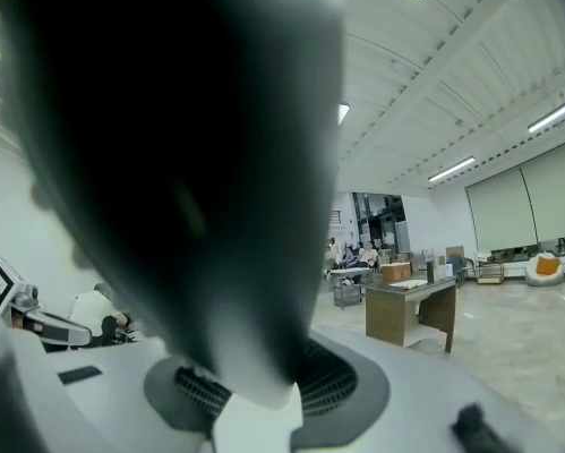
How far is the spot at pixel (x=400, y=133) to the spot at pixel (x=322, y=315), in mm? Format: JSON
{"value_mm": 3542}
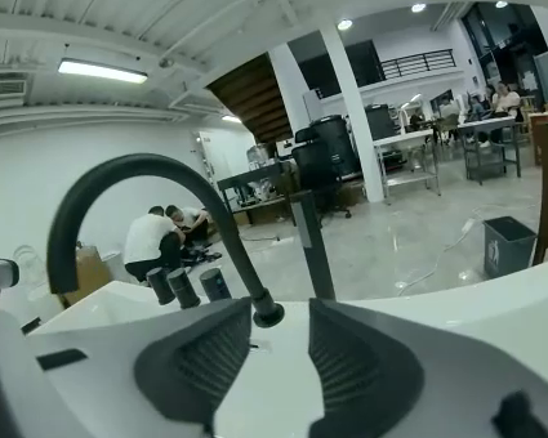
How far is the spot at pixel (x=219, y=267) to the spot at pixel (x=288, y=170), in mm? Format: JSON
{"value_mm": 1557}
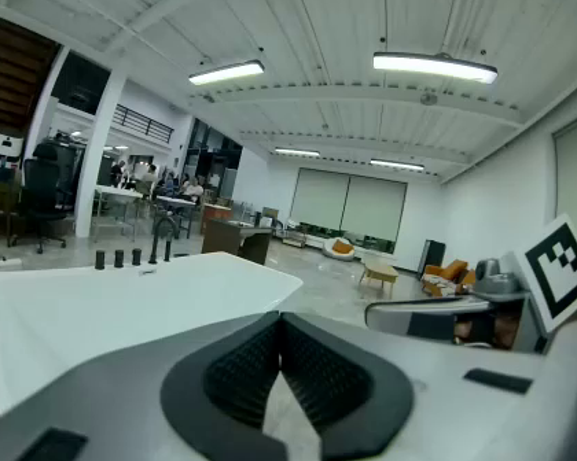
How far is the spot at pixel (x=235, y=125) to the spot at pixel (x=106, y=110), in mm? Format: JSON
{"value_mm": 3109}
